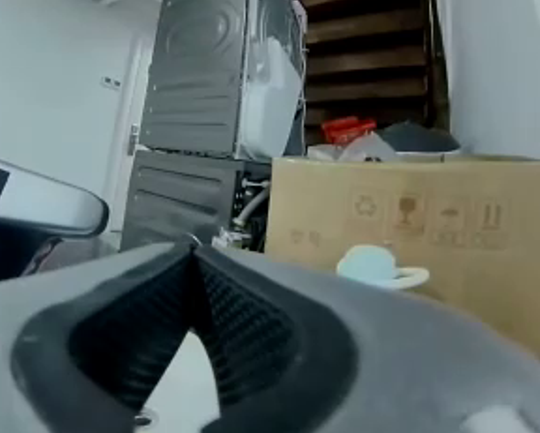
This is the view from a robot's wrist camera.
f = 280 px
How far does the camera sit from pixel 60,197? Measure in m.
0.12 meters
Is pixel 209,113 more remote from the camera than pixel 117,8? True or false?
false
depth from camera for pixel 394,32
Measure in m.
1.65 meters
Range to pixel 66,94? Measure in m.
1.91 meters
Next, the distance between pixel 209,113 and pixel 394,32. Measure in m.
1.55 meters
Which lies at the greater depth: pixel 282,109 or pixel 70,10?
pixel 70,10
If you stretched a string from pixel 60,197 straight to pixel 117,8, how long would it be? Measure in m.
3.10 meters
